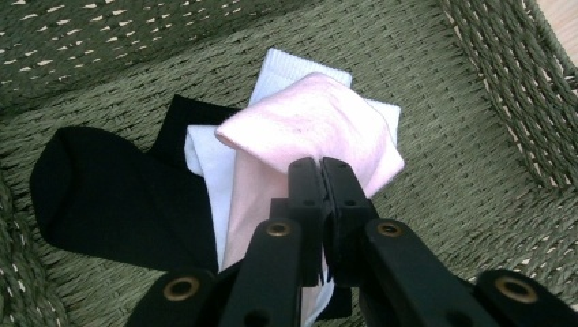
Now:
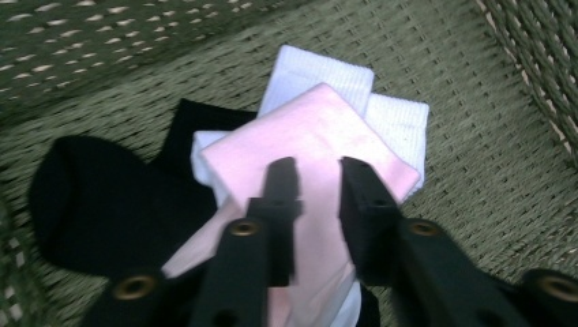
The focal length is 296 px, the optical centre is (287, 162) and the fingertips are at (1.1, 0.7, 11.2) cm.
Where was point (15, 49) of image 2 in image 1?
[23, 45]
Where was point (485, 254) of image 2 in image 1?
[446, 241]
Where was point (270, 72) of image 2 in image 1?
[258, 73]
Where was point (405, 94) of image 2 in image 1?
[380, 97]
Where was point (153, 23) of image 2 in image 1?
[151, 25]
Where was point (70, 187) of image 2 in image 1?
[70, 174]
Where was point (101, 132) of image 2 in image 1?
[99, 124]
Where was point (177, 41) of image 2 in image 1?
[172, 41]
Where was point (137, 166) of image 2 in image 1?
[134, 156]
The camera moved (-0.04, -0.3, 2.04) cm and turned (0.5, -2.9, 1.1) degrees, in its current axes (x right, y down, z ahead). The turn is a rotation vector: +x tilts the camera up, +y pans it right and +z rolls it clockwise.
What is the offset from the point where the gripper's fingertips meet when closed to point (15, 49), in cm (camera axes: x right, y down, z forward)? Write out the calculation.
In image 1: (23, 45)
Lens distortion: small
Corrected for the turn = (23, 45) rotated by (-0.5, 2.9, -1.1) degrees = (48, 58)
Disparity in x = 48 - 15 = 33 px
Pixels from centre = 48 - 287 = -239 px
Depth = (focal length * move right - pixels from centre * move ahead) / disparity = (296 * (-0.04) - (-239) * 2.04) / 33 = (-11.84 - (-487.56)) / 33 = 475.72 / 33 = 14.4 cm
Right of the camera = (x - centre x) * depth / focal length = (15 - 287) * 14.4 / 296 = -13.2 cm
Down from the camera = (y - centre y) * depth / focal length = (49 - 162) * 14.4 / 296 = -5.5 cm
Offset = (right, down, depth) - fingertips = (-13.2, -5.5, 14.4) - (1.1, 0.7, 11.2) = (-14.3, -6.2, 3.2) cm
Would closing now pinch that exact spot? no
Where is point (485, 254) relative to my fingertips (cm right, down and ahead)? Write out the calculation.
In image 1: (446, 241)
Lens distortion: small, but the point shifts too little to triangulate reliably
Estimated depth ≈ 21.4 cm
Right of the camera ≈ 14.5 cm
Down from the camera ≈ 6.7 cm
Offset = (right, down, depth) - fingertips = (14.5, 6.7, 21.4) - (1.1, 0.7, 11.2) = (13.4, 6.0, 10.2) cm
Would closing now pinch that exact spot? no
